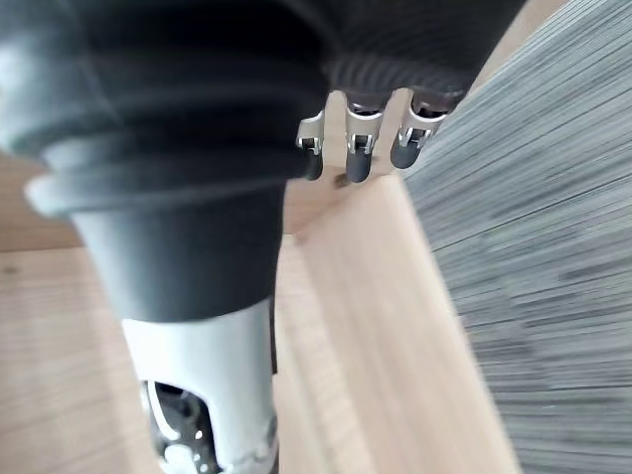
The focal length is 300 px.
Looking through the camera, pixel (329, 74) is about 0.068 meters away.
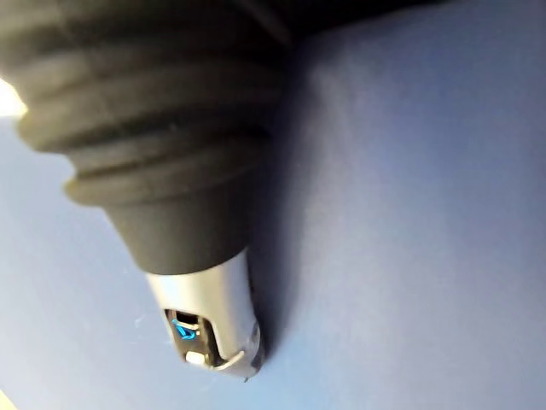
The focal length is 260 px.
Looking through the camera, pixel (79, 178) is about 0.075 meters away.
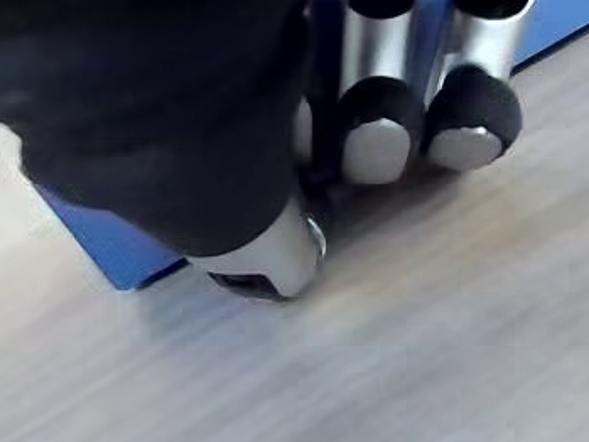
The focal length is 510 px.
Looking through the camera, pixel (58, 4) is about 0.046 meters away.
